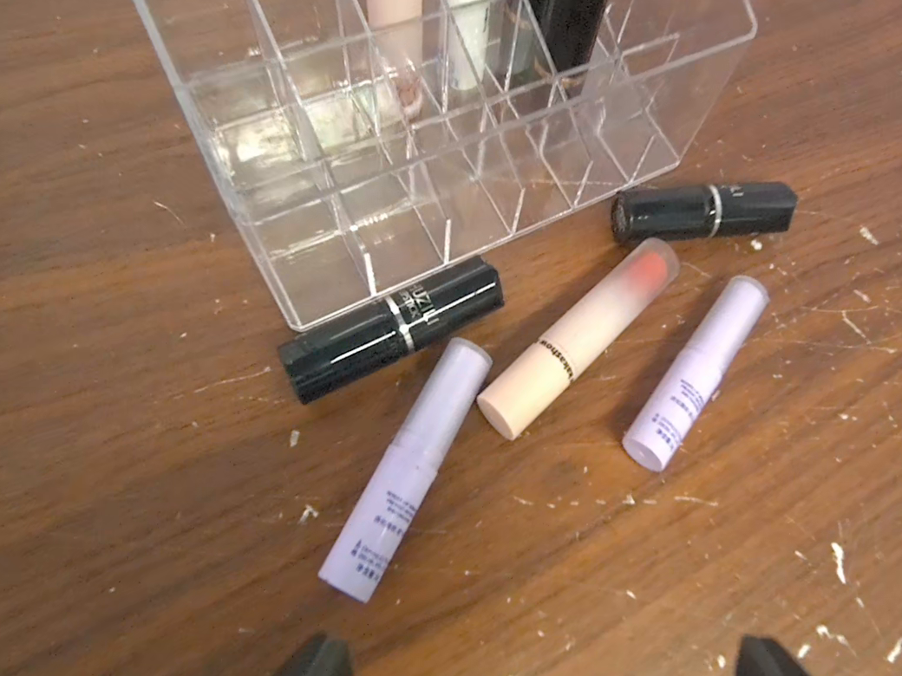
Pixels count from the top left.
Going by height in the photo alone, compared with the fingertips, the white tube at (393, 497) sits higher.
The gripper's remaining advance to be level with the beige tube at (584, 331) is 12.3cm.
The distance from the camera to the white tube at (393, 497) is 17.9cm.
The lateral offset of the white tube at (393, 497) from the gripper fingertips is 4.4cm to the left.
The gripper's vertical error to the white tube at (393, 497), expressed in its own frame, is 3.9cm down.
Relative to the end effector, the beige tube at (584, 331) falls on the right.
